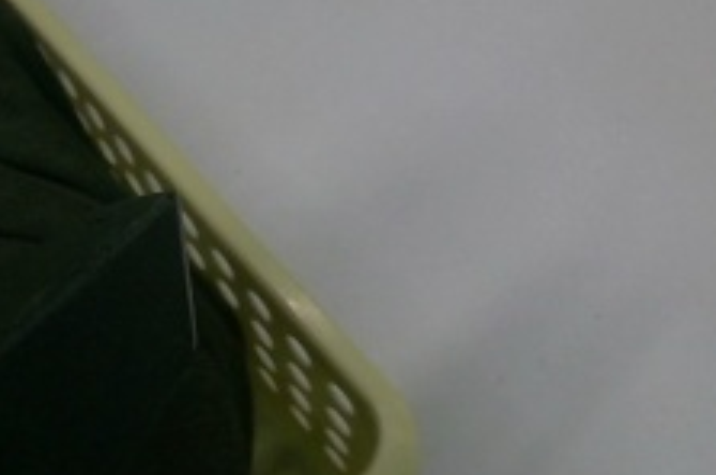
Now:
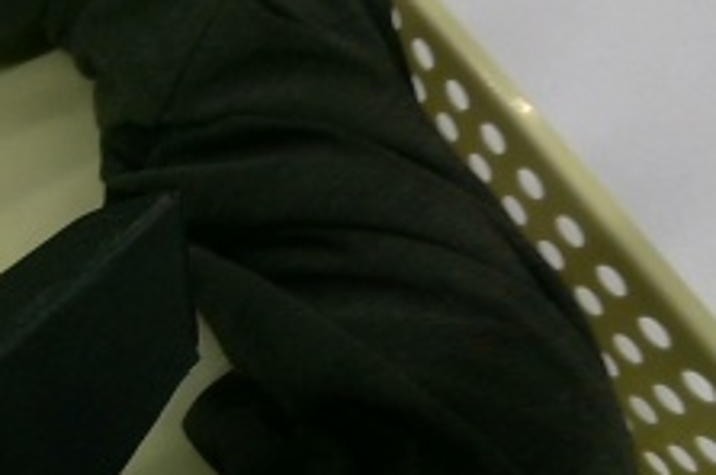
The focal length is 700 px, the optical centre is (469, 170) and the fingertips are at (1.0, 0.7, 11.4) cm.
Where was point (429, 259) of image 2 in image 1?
[16, 254]
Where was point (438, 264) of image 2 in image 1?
[22, 256]
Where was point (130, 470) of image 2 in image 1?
out of view
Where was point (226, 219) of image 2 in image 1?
out of view
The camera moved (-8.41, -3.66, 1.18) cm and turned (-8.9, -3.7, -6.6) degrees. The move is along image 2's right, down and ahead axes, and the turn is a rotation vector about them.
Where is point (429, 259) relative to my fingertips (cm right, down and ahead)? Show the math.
Match in image 1: (16, 254)
Lens distortion: small
Without the rotation = (16, 254) rotated by (8.9, 3.7, 6.6) degrees = (78, 96)
Parallax in x = 78 − 429 = -351 px
Pixels from centre = 78 − 469 = -391 px
Depth = (focal length × move right − pixels from centre × move ahead) ÷ parallax = (700 × (-8.41) − (-391) × 1.18) ÷ (-351) = (-5887 − (-461.38)) ÷ (-351) = -5425.62 ÷ (-351) = 15.5 cm
Right of the camera = (x − centre x) × depth ÷ focal length = (429 − 469) × 15.5 ÷ 700 = -0.9 cm
Down from the camera = (y − centre y) × depth ÷ focal length = (259 − 170) × 15.5 ÷ 700 = 2.0 cm
Offset = (right, down, depth) − fingertips = (-0.9, 2.0, 15.5) − (1.0, 0.7, 11.4) = (-1.9, 1.3, 4.1) cm
Between the fingers? no
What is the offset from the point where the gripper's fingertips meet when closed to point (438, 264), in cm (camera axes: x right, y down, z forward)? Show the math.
Match in image 1: (22, 256)
Lens distortion: small
Without the rotation = (22, 256) rotated by (8.9, 3.7, 6.6) degrees = (83, 99)
Parallax in x = 83 − 438 = -355 px
Pixels from centre = 83 − 469 = -386 px
Depth = (focal length × move right − pixels from centre × move ahead) ÷ parallax = (700 × (-8.41) − (-386) × 1.18) ÷ (-355) = (-5887 − (-455.48)) ÷ (-355) = -5431.52 ÷ (-355) = 15.3 cm
Right of the camera = (x − centre x) × depth ÷ focal length = (438 − 469) × 15.3 ÷ 700 = -0.7 cm
Down from the camera = (y − centre y) × depth ÷ focal length = (264 − 170) × 15.3 ÷ 700 = 2.1 cm
Offset = (right, down, depth) − fingertips = (-0.7, 2.1, 15.3) − (1.0, 0.7, 11.4) = (-1.7, 1.4, 3.9) cm
Between the fingers? no
